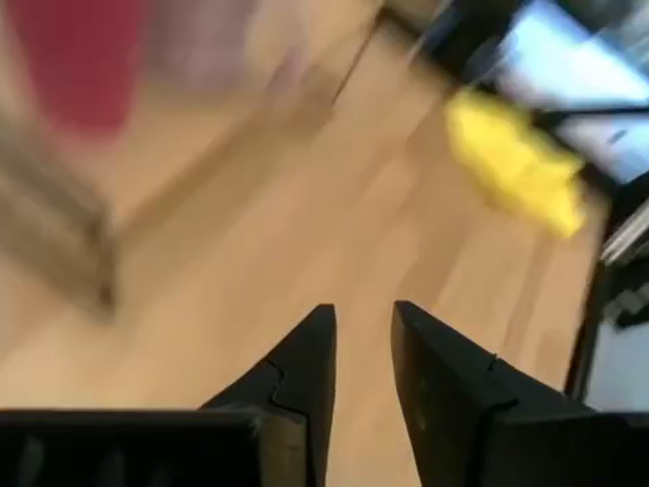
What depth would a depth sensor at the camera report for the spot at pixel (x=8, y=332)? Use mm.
342

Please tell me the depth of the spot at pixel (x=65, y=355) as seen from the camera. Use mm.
351

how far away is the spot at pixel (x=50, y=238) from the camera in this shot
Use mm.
387

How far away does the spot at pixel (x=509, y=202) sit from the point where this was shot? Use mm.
643

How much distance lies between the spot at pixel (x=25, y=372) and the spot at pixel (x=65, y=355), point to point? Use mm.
30

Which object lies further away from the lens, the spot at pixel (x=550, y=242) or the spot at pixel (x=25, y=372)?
spot at pixel (x=550, y=242)

